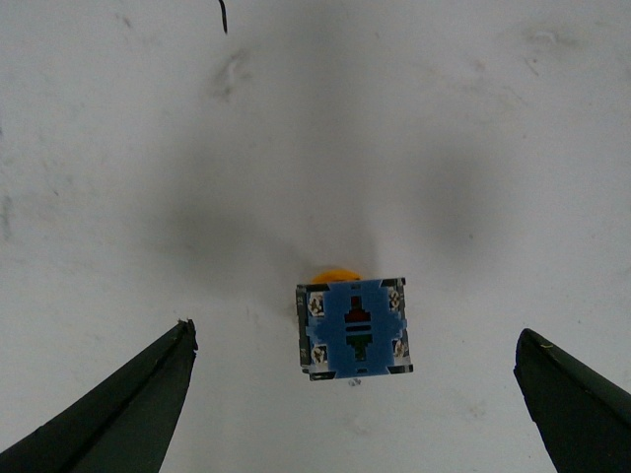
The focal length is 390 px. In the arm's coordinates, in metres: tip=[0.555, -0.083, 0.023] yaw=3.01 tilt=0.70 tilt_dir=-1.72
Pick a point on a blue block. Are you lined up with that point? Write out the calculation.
Blue block: at (354, 328)
Where the gripper would land if lowered straight down: (341, 322)
Error right in the image ≈ 0.004 m
Error up in the image ≈ -0.002 m
Image right, in the arm's axes = (cos(yaw), sin(yaw)) = (cos(3.01), sin(3.01)) = (-0.991, 0.131)
Image up, in the arm's axes = (-sin(yaw), cos(yaw)) = (-0.131, -0.991)
Move = error right × image right + error up × image up = 0.004 × (-0.991, 0.131) + (-0.002) × (-0.131, -0.991) = (-0.004, 0.003) m
Target = tip + move = (0.555, -0.083) + (-0.004, 0.003) = (0.551, -0.080) m
Length of the move = √((-0.004)² + 0.003²) = 0.005 m
Lined up (within 0.02 m)? 0.005 < 0.02, so yes
